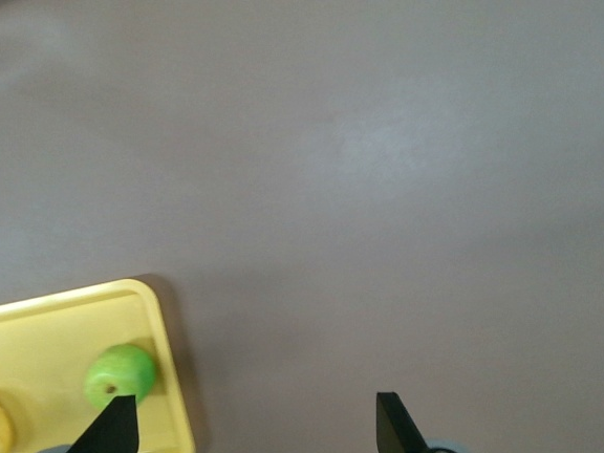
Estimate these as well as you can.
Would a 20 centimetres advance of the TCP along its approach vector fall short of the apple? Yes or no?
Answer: Yes.
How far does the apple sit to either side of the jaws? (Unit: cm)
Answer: Left by 17.9 centimetres.
